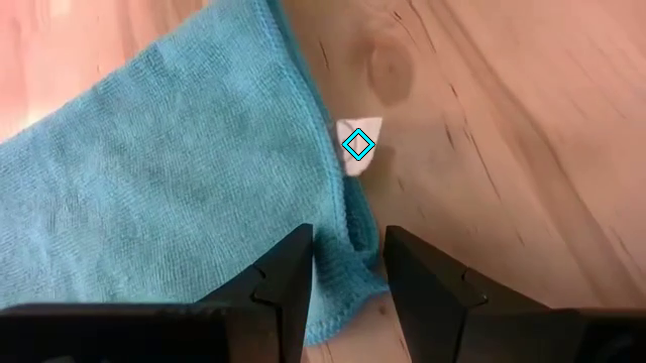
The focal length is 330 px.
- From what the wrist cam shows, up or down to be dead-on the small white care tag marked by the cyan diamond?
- up
